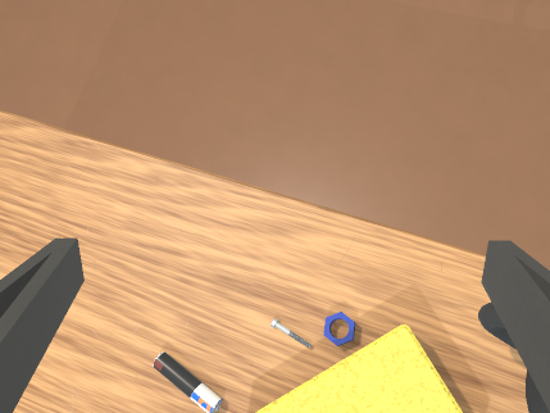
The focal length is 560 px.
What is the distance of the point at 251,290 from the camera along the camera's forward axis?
33.1 centimetres

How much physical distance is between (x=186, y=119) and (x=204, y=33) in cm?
21.1

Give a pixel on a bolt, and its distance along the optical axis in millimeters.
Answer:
[290, 332], 317 millimeters

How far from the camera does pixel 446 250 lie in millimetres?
314

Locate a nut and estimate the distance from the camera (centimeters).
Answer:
(331, 336), 30.7 centimeters

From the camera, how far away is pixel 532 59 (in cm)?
107.9

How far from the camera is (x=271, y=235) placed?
0.337 metres

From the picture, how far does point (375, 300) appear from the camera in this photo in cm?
31.5

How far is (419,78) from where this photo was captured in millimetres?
1118

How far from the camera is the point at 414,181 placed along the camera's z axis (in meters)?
1.068

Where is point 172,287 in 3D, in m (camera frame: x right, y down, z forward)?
(-0.062, 0.049, 0.342)

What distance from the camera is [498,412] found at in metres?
0.289

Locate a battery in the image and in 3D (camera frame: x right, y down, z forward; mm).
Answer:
(187, 382), at (-48, 97, 315)

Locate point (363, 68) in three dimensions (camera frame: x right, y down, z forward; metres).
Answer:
(0.184, -0.287, 1.149)
